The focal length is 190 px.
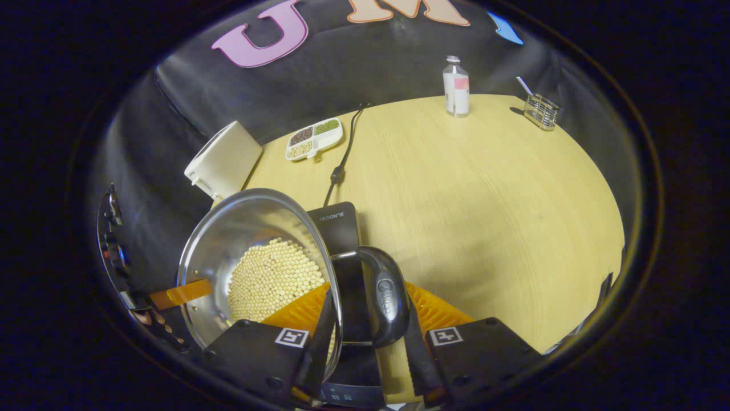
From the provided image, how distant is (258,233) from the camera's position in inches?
8.62

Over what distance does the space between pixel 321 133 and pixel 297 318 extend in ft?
1.541

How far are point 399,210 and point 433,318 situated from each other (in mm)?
203

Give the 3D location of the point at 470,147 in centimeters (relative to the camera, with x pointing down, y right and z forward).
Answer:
(-14.2, 20.8, 30.3)

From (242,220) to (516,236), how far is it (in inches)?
14.91

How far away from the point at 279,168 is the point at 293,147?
0.072m

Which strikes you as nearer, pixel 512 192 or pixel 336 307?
pixel 336 307

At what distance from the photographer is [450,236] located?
23.0cm

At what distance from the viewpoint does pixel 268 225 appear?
0.211 m

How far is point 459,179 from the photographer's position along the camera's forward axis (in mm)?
273

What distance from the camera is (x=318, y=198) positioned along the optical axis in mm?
328

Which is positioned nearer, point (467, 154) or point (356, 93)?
point (467, 154)

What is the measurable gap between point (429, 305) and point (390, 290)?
3.1 cm

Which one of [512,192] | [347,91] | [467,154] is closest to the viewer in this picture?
[512,192]

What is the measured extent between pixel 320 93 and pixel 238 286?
1.885 feet

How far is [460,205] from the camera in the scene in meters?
0.250

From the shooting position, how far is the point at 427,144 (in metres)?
0.337

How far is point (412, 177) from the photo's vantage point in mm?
301

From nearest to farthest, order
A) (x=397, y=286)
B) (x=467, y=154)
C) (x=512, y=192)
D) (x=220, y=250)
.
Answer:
(x=397, y=286), (x=220, y=250), (x=512, y=192), (x=467, y=154)

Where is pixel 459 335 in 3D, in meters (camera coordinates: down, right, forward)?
(0.064, 0.043, 0.057)

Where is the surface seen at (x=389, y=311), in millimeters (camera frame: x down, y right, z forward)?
(66, 14, 91)

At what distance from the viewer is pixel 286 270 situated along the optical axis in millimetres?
193

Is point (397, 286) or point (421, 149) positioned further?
point (421, 149)
